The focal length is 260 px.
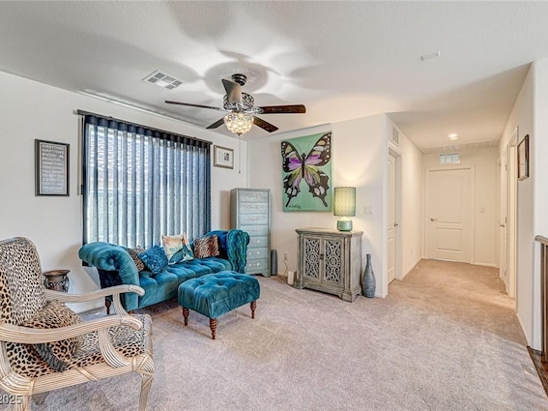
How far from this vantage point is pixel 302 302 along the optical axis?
328 centimetres

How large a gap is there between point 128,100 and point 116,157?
707 mm

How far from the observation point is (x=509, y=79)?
2.47 meters

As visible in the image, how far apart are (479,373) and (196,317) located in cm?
256

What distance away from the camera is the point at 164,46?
6.71ft

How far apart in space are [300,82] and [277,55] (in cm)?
53

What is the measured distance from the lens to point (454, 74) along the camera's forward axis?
240 cm

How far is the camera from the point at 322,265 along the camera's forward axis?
3.57m

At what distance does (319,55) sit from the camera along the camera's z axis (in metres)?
2.12

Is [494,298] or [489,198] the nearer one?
[494,298]

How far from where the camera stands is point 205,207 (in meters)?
4.18

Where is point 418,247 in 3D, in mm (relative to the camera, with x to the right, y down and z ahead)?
(3257, 932, 5726)

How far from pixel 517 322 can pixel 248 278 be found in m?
2.85

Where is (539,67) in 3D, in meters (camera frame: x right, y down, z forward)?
(2.25, -1.17, 2.15)

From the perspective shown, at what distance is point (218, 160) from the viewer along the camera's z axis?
4.53 metres

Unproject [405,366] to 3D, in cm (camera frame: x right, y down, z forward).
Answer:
(101, 124, 197)

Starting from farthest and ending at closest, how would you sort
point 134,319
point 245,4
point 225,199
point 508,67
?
1. point 225,199
2. point 508,67
3. point 245,4
4. point 134,319

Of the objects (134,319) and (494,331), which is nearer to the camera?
(134,319)

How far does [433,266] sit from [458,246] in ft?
3.22

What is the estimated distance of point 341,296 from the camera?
3.36 m

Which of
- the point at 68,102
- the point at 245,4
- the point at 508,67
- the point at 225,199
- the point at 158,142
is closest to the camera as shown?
the point at 245,4

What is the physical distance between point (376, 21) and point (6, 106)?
3.38m
